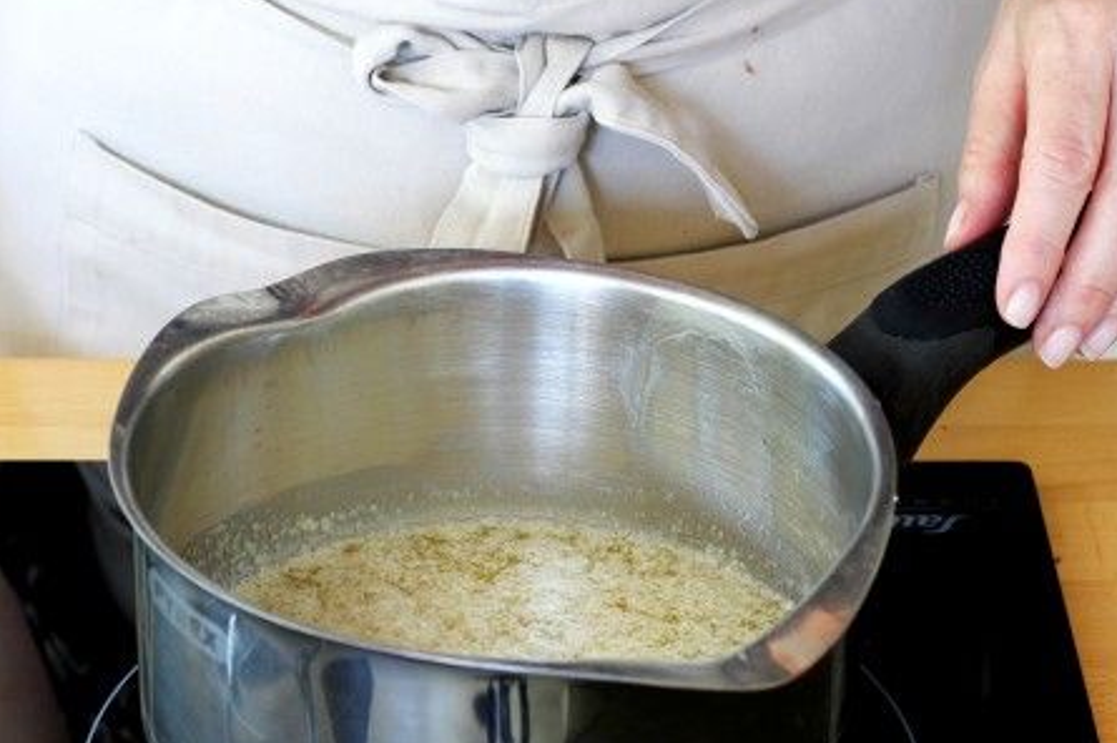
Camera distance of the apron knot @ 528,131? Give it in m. Depth: 1.096m.
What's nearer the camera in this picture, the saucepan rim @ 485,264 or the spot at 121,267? The saucepan rim @ 485,264.
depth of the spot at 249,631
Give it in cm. Roughly 82.0cm from the viewpoint.
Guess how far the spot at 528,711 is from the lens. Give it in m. The camera is 0.812m from the spot at 528,711.
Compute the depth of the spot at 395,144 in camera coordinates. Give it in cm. Roughly 113.5cm from the viewpoint.
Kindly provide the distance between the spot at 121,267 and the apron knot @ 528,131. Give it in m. Looks like 0.173m.
